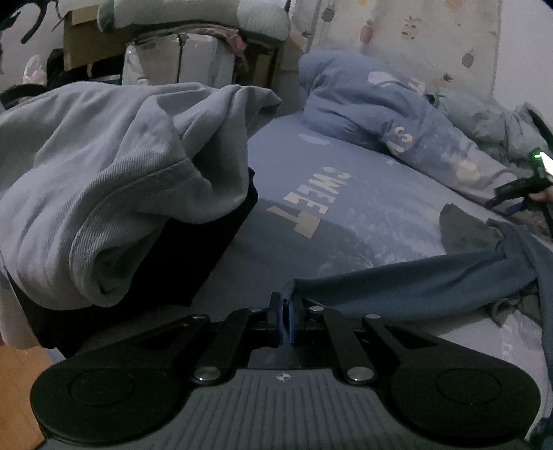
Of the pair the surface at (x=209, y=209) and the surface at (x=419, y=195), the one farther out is the surface at (x=419, y=195).
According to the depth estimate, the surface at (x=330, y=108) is 739 mm from the camera.
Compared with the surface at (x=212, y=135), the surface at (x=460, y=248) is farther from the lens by 190 mm.
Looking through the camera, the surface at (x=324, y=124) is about 746 mm away.
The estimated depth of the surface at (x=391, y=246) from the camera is 319 mm.
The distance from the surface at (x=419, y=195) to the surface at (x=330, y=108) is 417 mm.
